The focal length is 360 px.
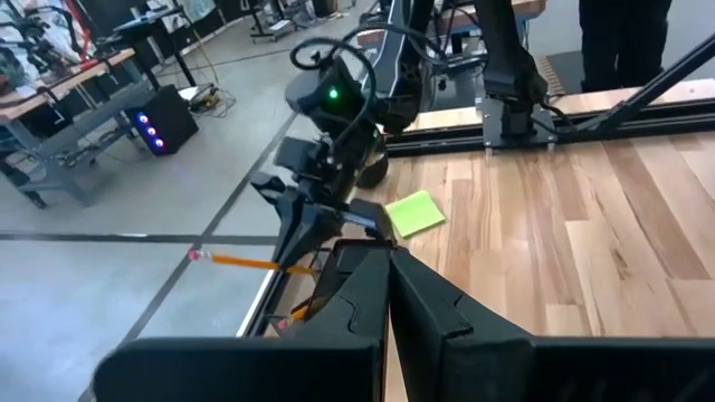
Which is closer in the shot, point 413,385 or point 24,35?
point 413,385

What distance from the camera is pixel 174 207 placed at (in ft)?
8.355

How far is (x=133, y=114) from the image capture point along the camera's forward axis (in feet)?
10.087

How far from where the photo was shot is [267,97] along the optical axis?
379.7 cm

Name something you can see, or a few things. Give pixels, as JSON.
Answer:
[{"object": "eraser", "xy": [197, 256]}]

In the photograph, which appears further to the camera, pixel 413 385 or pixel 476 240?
pixel 476 240

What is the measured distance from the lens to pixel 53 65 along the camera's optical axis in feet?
9.396

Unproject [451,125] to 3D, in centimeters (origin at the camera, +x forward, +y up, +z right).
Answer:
(77.6, 16.9, 19.7)

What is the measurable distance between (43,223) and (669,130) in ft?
12.435

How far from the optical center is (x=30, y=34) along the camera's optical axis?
2.751 metres

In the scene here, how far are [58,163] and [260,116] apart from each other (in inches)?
64.53

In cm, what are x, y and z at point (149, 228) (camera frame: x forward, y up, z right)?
(241.9, -16.1, -141.8)

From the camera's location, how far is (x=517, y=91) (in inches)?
23.70

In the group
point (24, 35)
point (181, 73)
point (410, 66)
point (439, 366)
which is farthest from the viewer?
point (181, 73)

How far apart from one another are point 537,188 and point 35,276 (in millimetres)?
2979

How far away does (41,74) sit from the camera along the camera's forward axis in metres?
2.795

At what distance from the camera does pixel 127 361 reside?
3.5 cm

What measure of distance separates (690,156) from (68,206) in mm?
3806
